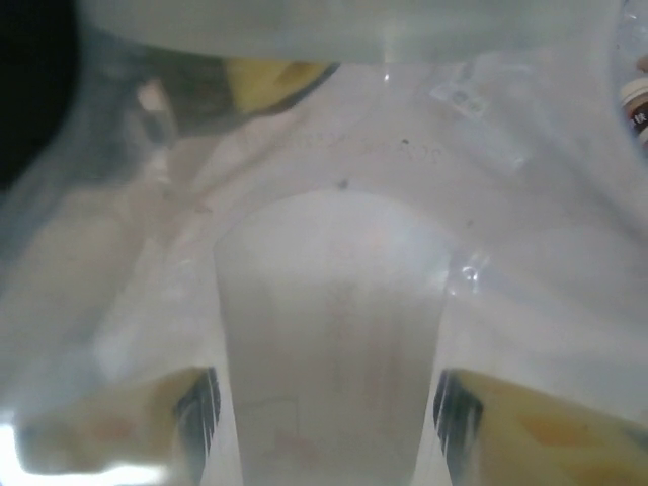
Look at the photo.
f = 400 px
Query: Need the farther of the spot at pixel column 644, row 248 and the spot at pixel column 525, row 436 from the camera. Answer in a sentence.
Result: Of the spot at pixel column 644, row 248 and the spot at pixel column 525, row 436, the one with the larger depth is the spot at pixel column 644, row 248.
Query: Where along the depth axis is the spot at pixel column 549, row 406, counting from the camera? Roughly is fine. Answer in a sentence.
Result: From the lens, the spot at pixel column 549, row 406 is about 70 mm away.
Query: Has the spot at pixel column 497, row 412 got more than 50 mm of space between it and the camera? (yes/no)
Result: yes
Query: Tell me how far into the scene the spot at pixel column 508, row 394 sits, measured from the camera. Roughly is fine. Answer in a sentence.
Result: The distance from the camera to the spot at pixel column 508, row 394 is 76 mm.
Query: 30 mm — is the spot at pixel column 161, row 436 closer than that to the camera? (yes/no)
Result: no
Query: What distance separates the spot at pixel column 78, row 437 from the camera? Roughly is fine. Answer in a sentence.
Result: The camera depth at the spot at pixel column 78, row 437 is 61 mm.
